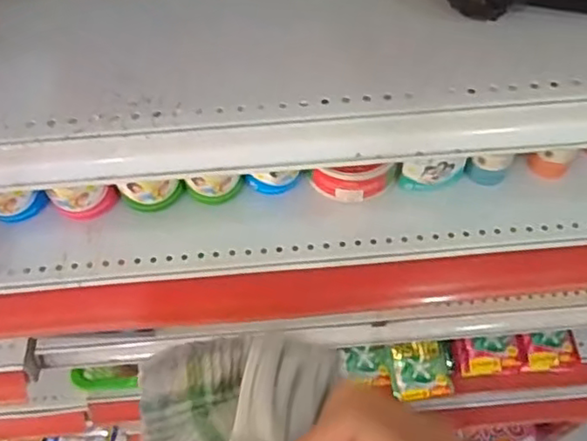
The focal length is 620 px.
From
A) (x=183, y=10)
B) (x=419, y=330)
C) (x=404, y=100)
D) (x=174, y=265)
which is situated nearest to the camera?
(x=404, y=100)

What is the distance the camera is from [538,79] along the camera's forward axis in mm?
370

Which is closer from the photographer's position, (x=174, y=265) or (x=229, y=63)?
(x=229, y=63)

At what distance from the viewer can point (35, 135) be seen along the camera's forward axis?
1.202ft

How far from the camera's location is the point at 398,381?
30.86 inches

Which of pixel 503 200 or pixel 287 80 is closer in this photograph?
pixel 287 80

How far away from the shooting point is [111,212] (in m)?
0.51

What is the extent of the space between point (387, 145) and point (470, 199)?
0.17 meters

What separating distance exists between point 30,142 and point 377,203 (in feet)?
0.88

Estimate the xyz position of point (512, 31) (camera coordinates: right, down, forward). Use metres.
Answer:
(0.139, -0.120, 0.392)

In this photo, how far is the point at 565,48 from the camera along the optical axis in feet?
1.26

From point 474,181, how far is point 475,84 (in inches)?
6.44

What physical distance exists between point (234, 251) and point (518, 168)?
250mm

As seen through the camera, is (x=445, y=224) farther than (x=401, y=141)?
Yes

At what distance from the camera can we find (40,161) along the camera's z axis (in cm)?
36.8

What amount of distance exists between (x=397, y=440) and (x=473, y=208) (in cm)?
29.9

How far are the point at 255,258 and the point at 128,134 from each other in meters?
0.17

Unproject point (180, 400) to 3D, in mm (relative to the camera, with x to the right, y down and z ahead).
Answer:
(-60, 95, 329)

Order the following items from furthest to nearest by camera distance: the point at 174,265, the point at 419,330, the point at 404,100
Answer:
1. the point at 419,330
2. the point at 174,265
3. the point at 404,100

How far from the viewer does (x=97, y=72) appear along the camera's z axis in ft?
1.27

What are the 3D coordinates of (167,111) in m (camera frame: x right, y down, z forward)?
(-0.076, -0.065, 0.370)

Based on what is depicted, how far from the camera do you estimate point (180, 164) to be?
37.7 centimetres

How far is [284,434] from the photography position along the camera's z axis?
27.5 cm
